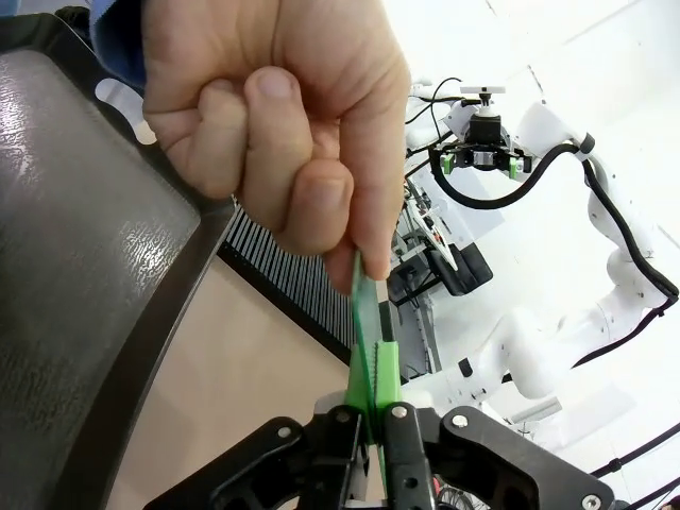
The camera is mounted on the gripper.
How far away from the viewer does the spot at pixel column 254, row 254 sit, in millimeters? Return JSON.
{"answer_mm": 470}
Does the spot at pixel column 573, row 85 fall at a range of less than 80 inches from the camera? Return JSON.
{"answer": false}
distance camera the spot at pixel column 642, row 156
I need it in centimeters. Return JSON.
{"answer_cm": 313.0}
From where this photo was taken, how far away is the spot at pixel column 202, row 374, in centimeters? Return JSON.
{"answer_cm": 32.7}
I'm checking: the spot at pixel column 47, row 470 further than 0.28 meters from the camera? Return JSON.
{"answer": false}
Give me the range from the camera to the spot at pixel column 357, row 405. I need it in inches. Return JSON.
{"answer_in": 4.5}
